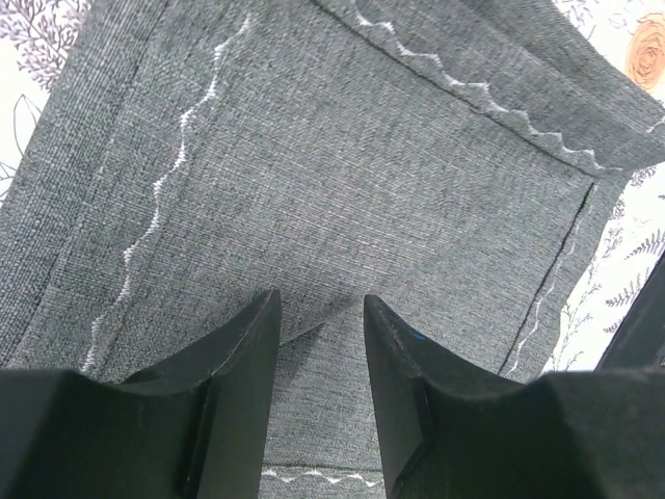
the grey cloth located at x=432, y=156 sideways distance from gripper:
Right: 4.6 cm
